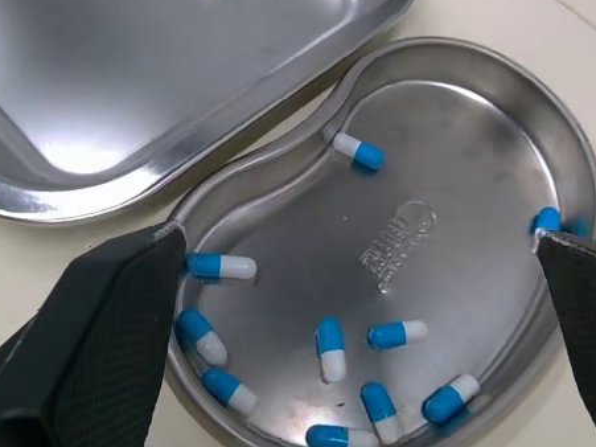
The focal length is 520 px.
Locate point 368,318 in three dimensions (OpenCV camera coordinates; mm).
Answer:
(24, 32, 176)

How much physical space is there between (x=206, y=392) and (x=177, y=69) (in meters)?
0.133

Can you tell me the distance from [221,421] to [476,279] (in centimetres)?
10.4

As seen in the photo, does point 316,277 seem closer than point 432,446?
No

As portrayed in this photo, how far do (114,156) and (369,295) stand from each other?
106mm

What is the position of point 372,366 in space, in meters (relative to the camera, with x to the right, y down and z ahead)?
(0.024, 0.047, 0.168)

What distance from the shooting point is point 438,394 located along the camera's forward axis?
160 millimetres

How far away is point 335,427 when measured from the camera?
154mm

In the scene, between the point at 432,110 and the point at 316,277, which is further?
the point at 432,110

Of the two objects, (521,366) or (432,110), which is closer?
(521,366)

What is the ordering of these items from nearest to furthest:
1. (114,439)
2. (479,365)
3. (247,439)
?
(114,439), (247,439), (479,365)

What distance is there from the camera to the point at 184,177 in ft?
0.584

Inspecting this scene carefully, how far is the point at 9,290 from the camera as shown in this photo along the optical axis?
0.166 meters

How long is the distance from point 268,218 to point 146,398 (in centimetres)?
11.0

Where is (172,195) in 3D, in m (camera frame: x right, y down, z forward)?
(-0.045, -0.010, 0.185)

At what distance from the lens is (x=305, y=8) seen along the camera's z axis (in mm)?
239

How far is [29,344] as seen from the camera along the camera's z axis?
6.2 centimetres

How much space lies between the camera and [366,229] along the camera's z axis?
191mm

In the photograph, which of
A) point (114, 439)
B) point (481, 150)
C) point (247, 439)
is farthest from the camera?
point (481, 150)

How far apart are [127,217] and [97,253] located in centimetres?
10.6

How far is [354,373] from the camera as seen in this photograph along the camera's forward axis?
16.6 centimetres

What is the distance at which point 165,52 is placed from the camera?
0.217m

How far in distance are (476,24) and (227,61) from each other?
124 mm
